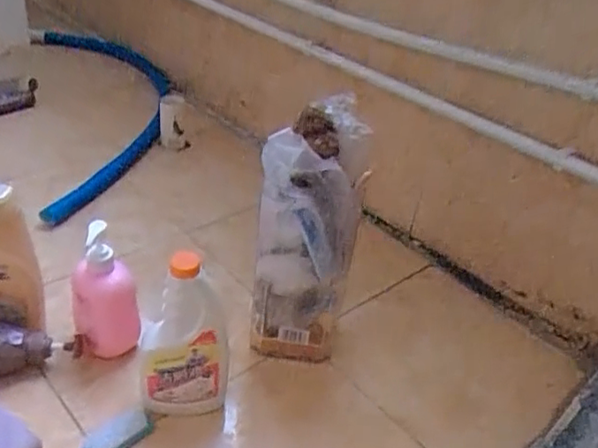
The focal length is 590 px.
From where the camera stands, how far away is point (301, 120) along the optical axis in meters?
0.703

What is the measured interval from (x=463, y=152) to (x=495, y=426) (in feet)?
1.238

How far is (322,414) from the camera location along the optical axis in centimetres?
72.0

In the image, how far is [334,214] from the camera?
658 millimetres

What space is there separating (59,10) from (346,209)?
4.203ft

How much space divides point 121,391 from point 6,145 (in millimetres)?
734

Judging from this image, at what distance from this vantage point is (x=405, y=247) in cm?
98.7

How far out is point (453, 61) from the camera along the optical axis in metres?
0.765

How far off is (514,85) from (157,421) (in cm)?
60.9

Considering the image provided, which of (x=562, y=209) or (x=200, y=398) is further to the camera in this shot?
(x=562, y=209)

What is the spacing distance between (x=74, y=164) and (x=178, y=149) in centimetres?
20.9

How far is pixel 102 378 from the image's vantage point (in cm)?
72.5

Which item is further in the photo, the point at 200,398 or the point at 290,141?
the point at 200,398

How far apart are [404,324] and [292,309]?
0.186m

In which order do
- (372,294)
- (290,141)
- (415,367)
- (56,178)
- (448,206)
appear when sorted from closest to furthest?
(290,141) < (415,367) < (372,294) < (448,206) < (56,178)

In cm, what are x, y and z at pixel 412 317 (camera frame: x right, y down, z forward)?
(16.3, 13.5, 85.2)

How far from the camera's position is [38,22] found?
5.419ft

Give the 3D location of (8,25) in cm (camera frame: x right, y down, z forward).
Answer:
(-57.9, -39.7, 119.1)

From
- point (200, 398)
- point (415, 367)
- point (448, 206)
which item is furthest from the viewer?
point (448, 206)

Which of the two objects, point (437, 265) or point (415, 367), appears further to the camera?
point (437, 265)

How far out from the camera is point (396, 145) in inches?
34.77

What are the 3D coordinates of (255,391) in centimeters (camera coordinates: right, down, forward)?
(-5.3, 20.6, 73.0)

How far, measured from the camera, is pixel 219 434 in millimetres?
680
